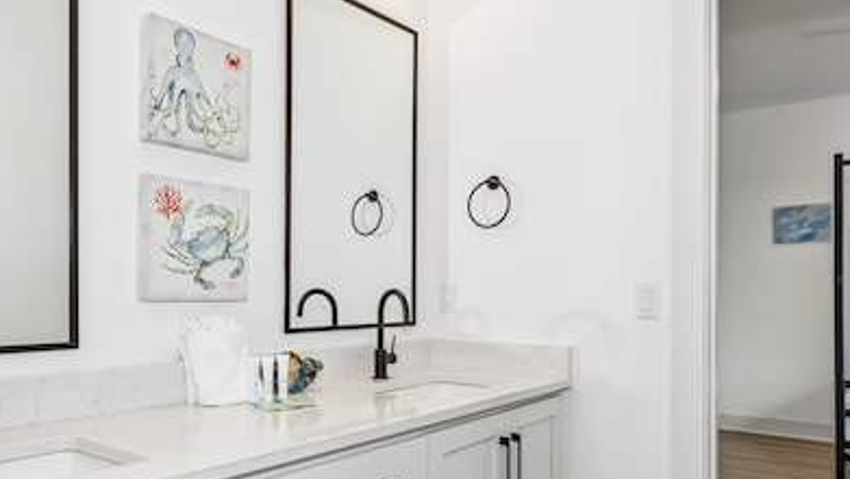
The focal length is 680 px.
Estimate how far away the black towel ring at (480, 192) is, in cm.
243.7
